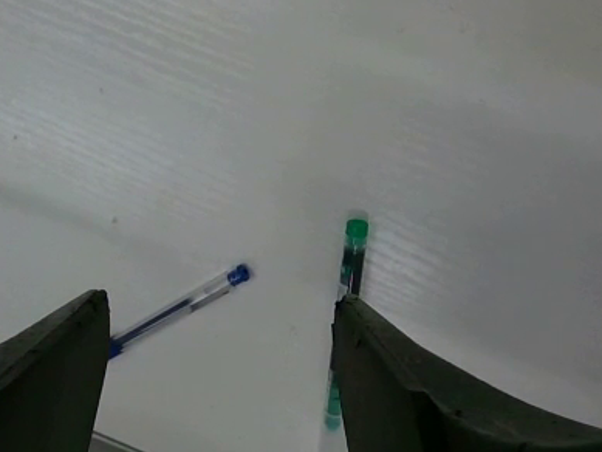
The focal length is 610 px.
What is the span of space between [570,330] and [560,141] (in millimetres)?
87

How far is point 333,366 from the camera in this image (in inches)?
11.66

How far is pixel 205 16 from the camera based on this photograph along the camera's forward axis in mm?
241

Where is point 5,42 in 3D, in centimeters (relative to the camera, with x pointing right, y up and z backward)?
(-12.9, 8.1, -25.4)

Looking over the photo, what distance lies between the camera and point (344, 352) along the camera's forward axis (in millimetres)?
131

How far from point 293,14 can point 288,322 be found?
141 mm

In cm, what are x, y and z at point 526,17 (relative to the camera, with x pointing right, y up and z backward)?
(8.2, 7.6, -22.9)

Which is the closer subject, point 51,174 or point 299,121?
point 299,121

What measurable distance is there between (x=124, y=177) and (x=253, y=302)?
0.09 m

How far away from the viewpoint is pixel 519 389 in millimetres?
293

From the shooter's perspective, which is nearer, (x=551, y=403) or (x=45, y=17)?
(x=45, y=17)

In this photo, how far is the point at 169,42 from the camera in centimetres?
24.7

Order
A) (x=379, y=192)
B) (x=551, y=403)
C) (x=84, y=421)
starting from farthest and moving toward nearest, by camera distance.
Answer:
(x=551, y=403), (x=379, y=192), (x=84, y=421)

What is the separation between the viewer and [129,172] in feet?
0.90

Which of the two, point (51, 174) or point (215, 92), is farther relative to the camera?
point (51, 174)

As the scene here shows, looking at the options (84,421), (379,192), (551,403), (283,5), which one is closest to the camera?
(84,421)

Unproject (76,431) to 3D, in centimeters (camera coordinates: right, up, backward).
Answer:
(-4.5, -4.1, -11.8)

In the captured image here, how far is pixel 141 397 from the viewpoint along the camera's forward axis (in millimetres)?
326

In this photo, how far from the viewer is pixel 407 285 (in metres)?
0.28

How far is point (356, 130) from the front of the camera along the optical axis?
0.830 ft

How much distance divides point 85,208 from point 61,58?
70mm

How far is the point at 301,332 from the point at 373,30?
0.467ft

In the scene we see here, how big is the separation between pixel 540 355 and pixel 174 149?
0.19 meters
